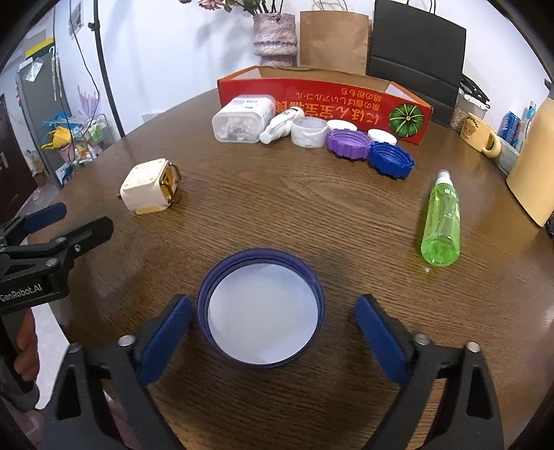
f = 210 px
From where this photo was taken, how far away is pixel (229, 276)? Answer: about 12.2 cm
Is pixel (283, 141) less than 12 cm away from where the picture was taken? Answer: no
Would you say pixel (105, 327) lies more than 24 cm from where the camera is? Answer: no
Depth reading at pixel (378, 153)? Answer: about 19.6 cm
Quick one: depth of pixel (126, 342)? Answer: about 6.1 cm
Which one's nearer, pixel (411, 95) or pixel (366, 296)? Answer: pixel (366, 296)
